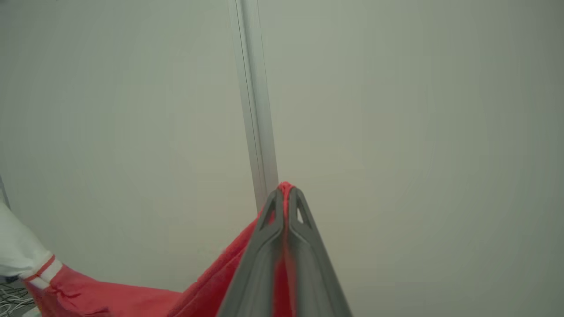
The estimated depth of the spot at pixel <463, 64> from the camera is 343 mm.
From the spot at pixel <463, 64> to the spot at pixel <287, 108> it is 308 mm.
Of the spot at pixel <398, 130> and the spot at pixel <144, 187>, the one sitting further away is the spot at pixel <144, 187>.
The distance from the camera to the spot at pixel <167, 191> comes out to 589 mm.
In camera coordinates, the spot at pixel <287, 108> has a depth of 447 mm.
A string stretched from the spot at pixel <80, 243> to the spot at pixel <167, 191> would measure 465 mm.
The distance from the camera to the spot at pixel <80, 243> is 739 mm.
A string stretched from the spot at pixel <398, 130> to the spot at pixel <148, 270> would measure 774 mm.
